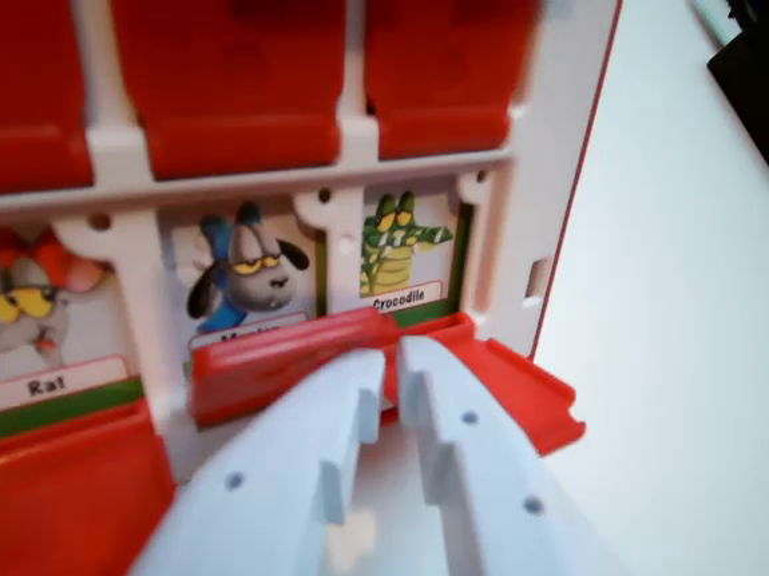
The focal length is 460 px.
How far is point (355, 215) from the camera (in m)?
0.075
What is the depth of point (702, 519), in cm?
12.4
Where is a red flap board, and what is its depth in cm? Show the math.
Position in the image: (236, 80)
Edges: (129, 89), (340, 89)
Size in pixels = 340 − 129 = 211 px
Physical size ≈ 2.6 cm
Depth = focal length × physical size ÷ size in pixels = 460 × 2.6 ÷ 211 = 5.7 cm
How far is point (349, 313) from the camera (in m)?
0.079
